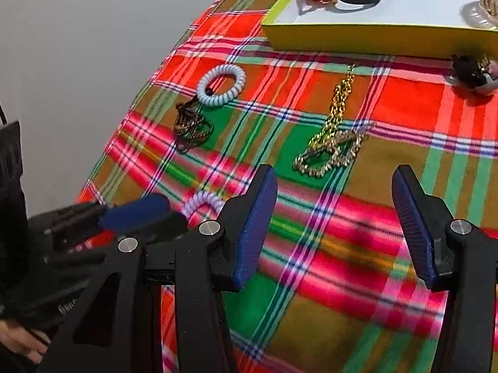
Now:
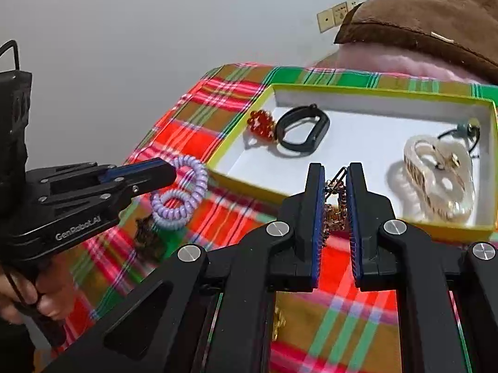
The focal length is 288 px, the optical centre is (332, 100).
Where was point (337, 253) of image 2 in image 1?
[426, 85]
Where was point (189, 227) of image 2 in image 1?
[241, 98]
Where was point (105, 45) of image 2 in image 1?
out of view
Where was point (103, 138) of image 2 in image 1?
[133, 77]
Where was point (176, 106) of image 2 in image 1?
[214, 4]
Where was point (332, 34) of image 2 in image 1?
out of view
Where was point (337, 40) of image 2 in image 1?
out of view
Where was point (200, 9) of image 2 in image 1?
out of view
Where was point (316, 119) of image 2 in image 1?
out of view
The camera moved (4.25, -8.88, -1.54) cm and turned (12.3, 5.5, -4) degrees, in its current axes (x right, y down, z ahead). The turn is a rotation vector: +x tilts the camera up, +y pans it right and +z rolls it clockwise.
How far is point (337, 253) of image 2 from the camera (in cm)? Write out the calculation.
Same point in image 1: (426, 85)
Lens distortion: too large to triangulate
Depth by eye ~ 21.2 cm
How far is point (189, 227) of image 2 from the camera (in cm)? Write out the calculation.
Same point in image 1: (241, 98)
Lens distortion: too large to triangulate
Depth by eye ~ 25.0 cm
